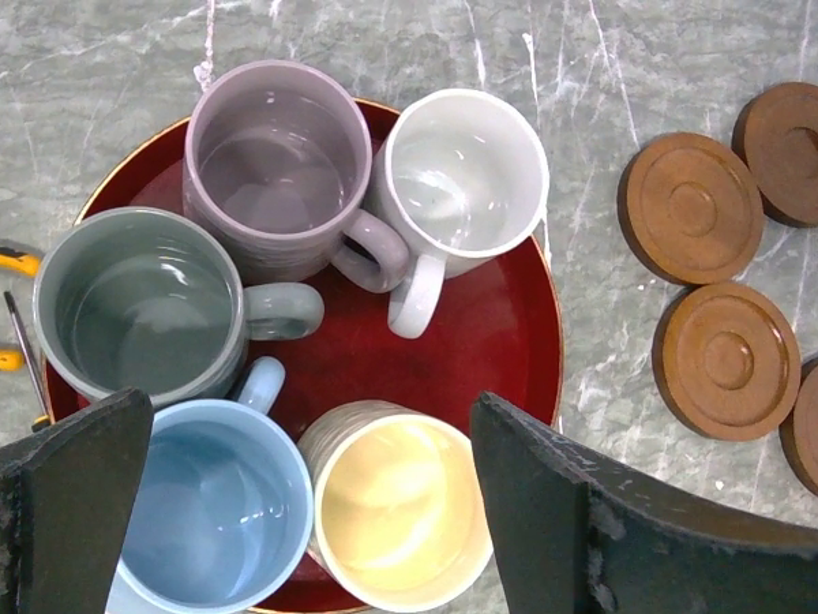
Sideways distance, fingertips to the white cup at column 458, row 184? -> 8.3 centimetres to the right.
The light-blue cup at column 222, row 510 on the left side of the tool? -> Yes.
If the gripper moves 28 centimetres in the direction it points, is it still short of the grey-green cup at column 150, row 314, or not? -> No.
Is the separation between the mauve cup at column 278, row 146 and the tool tip below 10 centimetres? -> No.
need to line the fingers up with the grey-green cup at column 150, row 314, which way, left or right? -> Left.
how far forward must the claw go to be level with the white cup at column 458, row 184 -> 22.1 centimetres.
